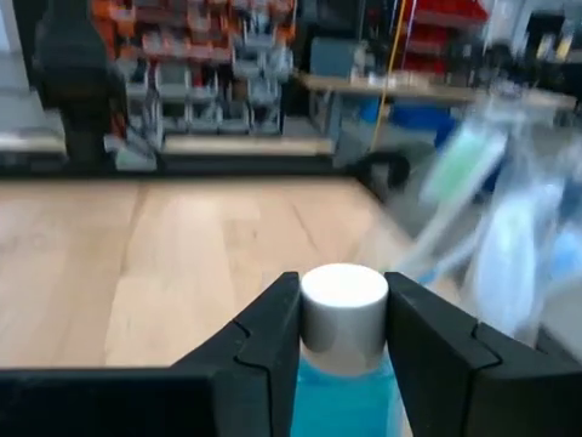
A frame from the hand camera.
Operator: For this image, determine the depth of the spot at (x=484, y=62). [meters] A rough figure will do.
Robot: That's 2.7 m.
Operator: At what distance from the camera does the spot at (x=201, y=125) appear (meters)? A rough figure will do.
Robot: I'd say 2.1 m.
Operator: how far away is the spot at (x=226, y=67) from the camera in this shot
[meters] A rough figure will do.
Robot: Roughly 2.0 m from the viewpoint.
